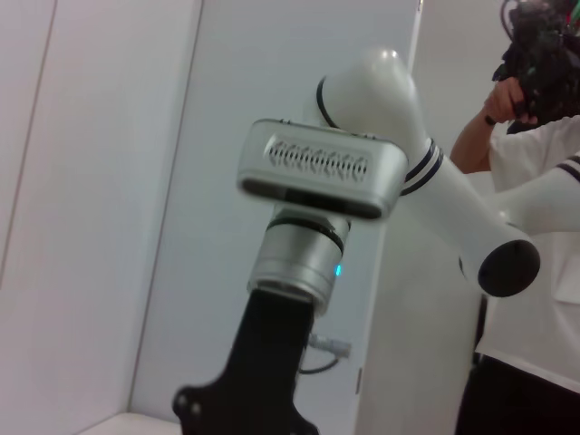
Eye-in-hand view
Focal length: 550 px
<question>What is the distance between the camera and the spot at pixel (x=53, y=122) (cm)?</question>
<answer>65.2 cm.</answer>
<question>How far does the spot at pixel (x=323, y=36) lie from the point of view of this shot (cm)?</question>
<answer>Depth: 96.4 cm.</answer>
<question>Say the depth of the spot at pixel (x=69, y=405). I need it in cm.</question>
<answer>79.2 cm or so.</answer>
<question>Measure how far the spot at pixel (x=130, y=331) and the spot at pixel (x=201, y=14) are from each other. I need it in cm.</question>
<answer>I'd say 57.1 cm.</answer>
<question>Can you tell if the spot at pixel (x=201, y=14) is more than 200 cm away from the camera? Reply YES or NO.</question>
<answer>NO.</answer>
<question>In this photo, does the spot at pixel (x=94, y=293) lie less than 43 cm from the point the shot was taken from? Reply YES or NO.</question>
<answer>NO.</answer>
